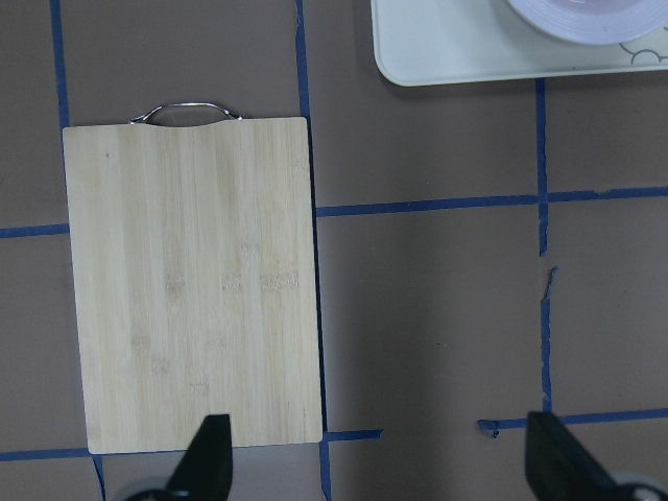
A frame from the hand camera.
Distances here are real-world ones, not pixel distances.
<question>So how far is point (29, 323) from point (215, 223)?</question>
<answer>About 21.9 centimetres.</answer>
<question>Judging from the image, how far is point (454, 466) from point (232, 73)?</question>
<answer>47.1 centimetres</answer>
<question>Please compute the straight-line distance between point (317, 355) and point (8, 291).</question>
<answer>Roughly 32.4 centimetres.</answer>
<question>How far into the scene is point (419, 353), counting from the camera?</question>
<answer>It's roughly 51.0 centimetres from the lens.</answer>
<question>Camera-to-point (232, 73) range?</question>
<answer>Somewhere near 48.5 centimetres.</answer>
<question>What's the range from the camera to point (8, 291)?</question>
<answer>Looks like 49.5 centimetres.</answer>
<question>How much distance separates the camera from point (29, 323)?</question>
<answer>49.8 centimetres.</answer>
